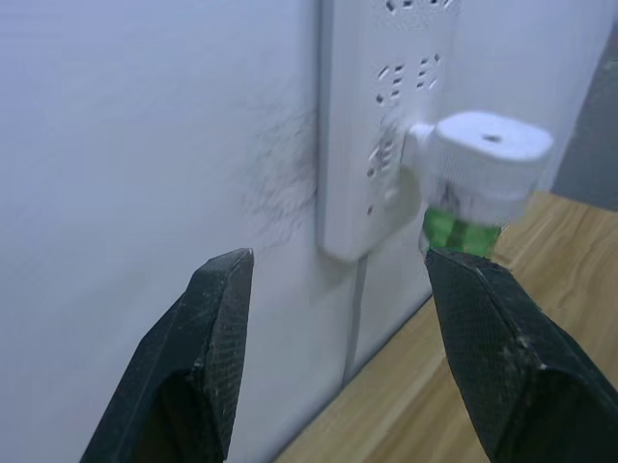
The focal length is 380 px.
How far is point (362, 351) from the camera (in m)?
0.380
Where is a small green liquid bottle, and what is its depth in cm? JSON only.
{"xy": [445, 231], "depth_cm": 20.9}
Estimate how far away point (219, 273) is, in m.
0.079
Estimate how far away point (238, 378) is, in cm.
7.7
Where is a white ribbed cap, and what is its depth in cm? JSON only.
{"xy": [484, 159], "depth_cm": 17.6}
